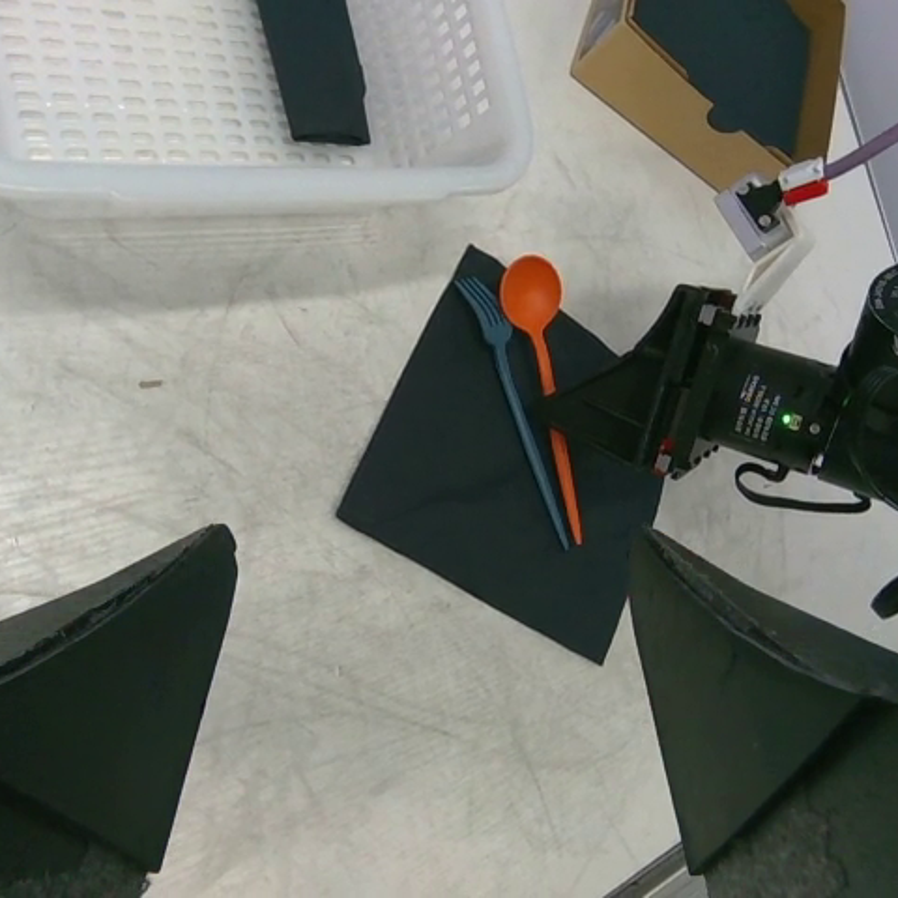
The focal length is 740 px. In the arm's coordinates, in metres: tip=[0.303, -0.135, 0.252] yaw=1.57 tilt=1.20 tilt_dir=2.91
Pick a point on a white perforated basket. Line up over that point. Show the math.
White perforated basket: pixel (73, 107)
Going straight down, the gripper lands at: (202, 596)
Error right in the image ≈ -0.085 m
Error up in the image ≈ 0.229 m
Image right, in the arm's axes = (cos(yaw), sin(yaw)) = (cos(1.57), sin(1.57)) = (0.001, 1.000)
Image up, in the arm's axes = (-sin(yaw), cos(yaw)) = (-1.000, 0.001)
Move = error right × image right + error up × image up = -0.085 × (0.001, 1.000) + 0.229 × (-1.000, 0.001) = (-0.229, -0.085) m
Target = tip + move = (0.303, -0.135) + (-0.229, -0.085) = (0.074, -0.220) m
Length of the move = √((-0.229)² + (-0.085)²) = 0.244 m
Already lined up (within 0.02 m)? 0.244 ≥ 0.02, so no
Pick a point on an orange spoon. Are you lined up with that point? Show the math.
Orange spoon: pixel (530, 289)
Going straight down, the gripper lands at: (202, 596)
Error right in the image ≈ 0.175 m
Error up in the image ≈ 0.194 m
Image right, in the arm's axes = (cos(yaw), sin(yaw)) = (cos(1.57), sin(1.57)) = (0.001, 1.000)
Image up, in the arm's axes = (-sin(yaw), cos(yaw)) = (-1.000, 0.001)
Move = error right × image right + error up × image up = 0.175 × (0.001, 1.000) + 0.194 × (-1.000, 0.001) = (-0.194, 0.175) m
Target = tip + move = (0.303, -0.135) + (-0.194, 0.175) = (0.109, 0.040) m
Length of the move = √((-0.194)² + 0.175²) = 0.261 m
Lined up (within 0.02 m)? 0.261 ≥ 0.02, so no
